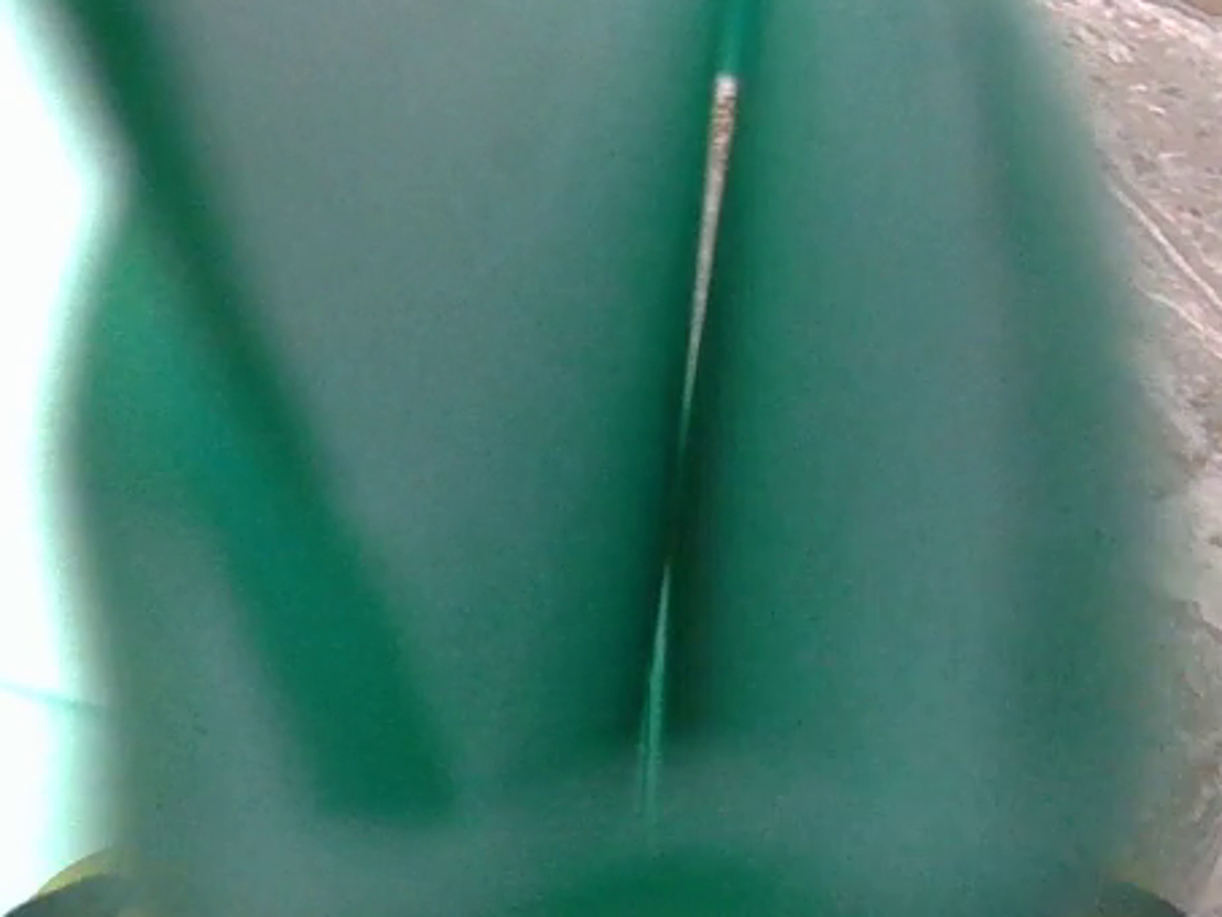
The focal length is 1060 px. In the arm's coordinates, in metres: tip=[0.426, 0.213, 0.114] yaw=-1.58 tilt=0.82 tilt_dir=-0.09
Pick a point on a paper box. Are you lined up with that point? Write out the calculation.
Paper box: pixel (524, 311)
Spot straight below the gripper: (547, 773)
Gap right in the picture ≈ -0.004 m
Gap up in the picture ≈ 0.081 m
Picture right, in the arm's axes = (cos(yaw), sin(yaw)) = (cos(-1.58), sin(-1.58)) = (-0.009, -1.000)
Picture up, in the arm's axes = (-sin(yaw), cos(yaw)) = (1.000, -0.009)
Move = gap right × picture right + gap up × picture up = -0.004 × (-0.009, -1.000) + 0.081 × (1.000, -0.009) = (0.081, 0.003) m
Target = tip + move = (0.426, 0.213) + (0.081, 0.003) = (0.507, 0.216) m
Length of the move = √(0.081² + 0.003²) = 0.081 m
Lined up (within 0.02 m)? 0.081 ≥ 0.02, so no
